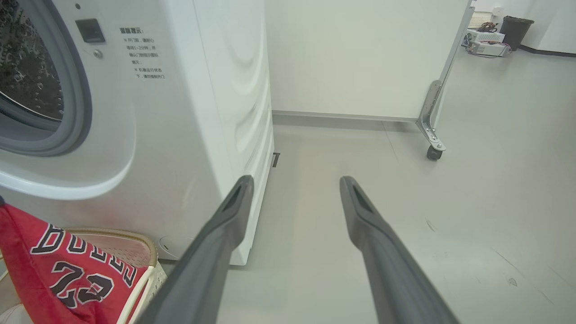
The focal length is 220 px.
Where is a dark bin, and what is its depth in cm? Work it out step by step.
Location: (515, 26)
Edge pixels: (502, 23), (524, 36)
Span in the image = sqrt((524 - 502)**2 + (36 - 23)**2) = 26 px
Physical span ~ 23.8 cm
Depth = focal length * physical span / span in the image = 220 * 23.8 / 26 = 201.4 cm
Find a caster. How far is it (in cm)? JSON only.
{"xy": [433, 152], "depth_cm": 76.5}
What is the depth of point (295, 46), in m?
0.73
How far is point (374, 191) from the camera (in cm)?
67.1
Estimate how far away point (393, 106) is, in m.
0.85
